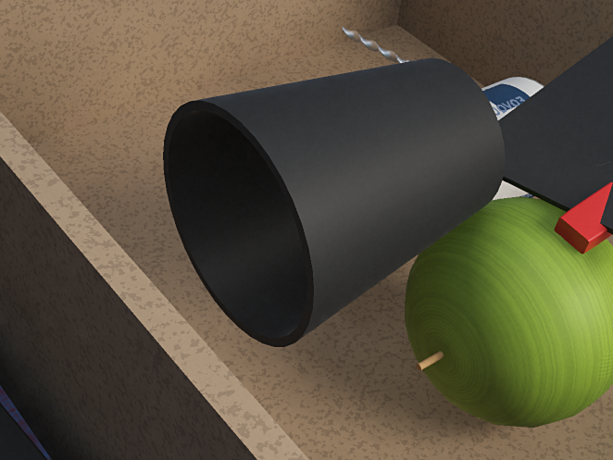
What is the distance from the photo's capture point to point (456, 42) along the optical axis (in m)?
0.55

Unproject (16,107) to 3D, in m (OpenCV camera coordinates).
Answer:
(-0.125, -0.053, 0.452)

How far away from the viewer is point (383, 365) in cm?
38.9

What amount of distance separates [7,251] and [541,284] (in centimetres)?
16.1

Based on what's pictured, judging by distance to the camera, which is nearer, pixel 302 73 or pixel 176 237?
pixel 176 237

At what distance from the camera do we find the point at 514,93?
44.1 centimetres

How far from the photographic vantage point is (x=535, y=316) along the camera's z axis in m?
0.32

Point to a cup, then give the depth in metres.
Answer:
[338,180], 0.283 metres

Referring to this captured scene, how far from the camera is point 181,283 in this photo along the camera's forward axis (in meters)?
0.41

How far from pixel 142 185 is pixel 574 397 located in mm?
212

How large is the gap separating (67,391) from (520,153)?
17.5 cm

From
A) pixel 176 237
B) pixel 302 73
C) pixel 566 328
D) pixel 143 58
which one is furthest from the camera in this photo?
pixel 302 73

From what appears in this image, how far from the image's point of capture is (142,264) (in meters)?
0.42

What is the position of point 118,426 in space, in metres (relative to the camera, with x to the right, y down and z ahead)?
(-0.050, 0.052, 0.275)

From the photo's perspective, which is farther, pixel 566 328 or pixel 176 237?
pixel 176 237

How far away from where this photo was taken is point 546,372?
0.32 metres

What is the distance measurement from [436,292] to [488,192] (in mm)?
37

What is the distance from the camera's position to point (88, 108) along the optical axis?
0.48m
